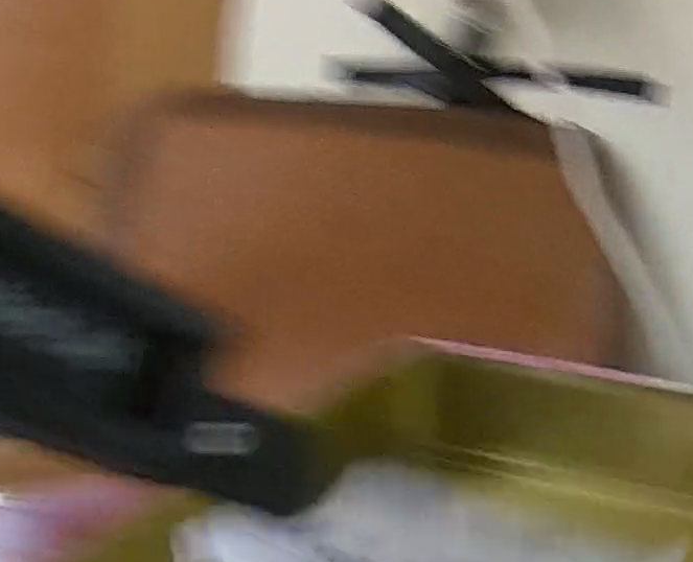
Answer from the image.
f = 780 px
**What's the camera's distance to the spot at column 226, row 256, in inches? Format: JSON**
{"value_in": 19.5}

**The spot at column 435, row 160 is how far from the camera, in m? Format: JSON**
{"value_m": 0.504}

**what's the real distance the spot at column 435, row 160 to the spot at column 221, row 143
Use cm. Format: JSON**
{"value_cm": 14.0}

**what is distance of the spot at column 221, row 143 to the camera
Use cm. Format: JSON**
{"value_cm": 50.0}

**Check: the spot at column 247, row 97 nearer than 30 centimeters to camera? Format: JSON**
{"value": false}

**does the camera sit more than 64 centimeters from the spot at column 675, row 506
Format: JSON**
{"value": false}

